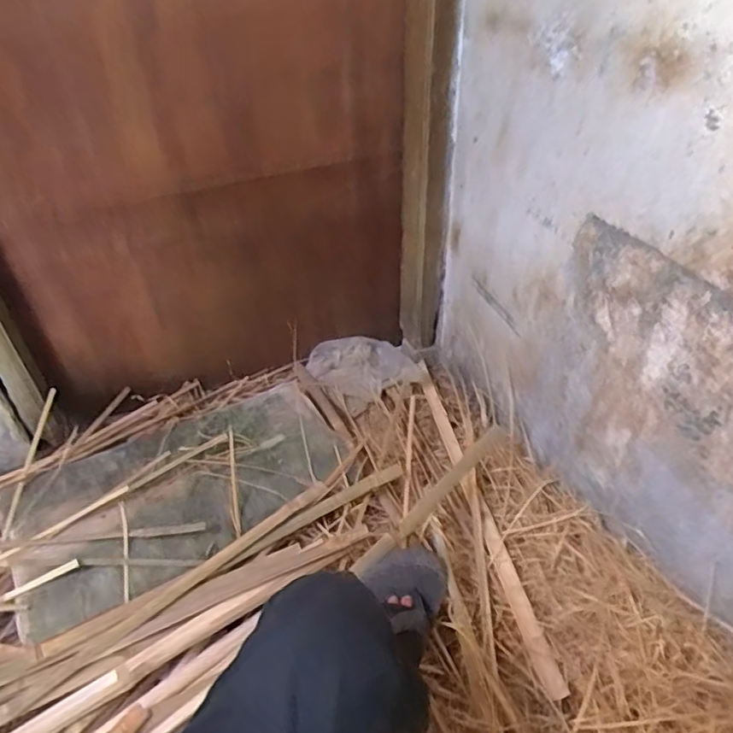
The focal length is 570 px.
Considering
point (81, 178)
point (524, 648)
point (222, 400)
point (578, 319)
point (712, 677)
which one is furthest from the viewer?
point (222, 400)

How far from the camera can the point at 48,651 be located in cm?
80.3

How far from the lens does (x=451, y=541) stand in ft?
3.13

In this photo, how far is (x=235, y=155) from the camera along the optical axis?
1.04 meters

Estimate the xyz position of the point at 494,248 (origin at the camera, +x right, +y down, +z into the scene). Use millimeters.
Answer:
(235, -218, 1041)

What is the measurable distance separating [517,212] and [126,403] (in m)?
0.88

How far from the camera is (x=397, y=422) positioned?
1.21 m

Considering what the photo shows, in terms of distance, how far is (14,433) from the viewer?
1061 mm

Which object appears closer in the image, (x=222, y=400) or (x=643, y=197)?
(x=643, y=197)

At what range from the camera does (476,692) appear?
74.3 centimetres

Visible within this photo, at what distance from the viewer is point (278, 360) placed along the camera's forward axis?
4.372 ft

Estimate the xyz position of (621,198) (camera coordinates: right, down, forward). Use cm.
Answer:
(31.7, -20.9, 70.4)

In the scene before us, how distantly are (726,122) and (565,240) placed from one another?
290 mm

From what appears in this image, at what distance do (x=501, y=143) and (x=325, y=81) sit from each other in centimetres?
34.1

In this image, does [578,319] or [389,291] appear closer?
[578,319]

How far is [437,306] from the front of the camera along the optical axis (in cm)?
130.9

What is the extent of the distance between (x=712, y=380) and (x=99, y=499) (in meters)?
0.93

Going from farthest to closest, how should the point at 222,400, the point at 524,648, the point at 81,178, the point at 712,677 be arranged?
1. the point at 222,400
2. the point at 81,178
3. the point at 524,648
4. the point at 712,677

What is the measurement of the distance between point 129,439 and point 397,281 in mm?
681

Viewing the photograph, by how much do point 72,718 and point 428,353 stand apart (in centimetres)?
97.0

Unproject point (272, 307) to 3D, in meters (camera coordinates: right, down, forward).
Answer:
(-0.210, -0.130, 1.259)

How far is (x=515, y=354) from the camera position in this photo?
1.05 metres

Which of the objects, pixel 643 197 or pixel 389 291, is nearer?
pixel 643 197
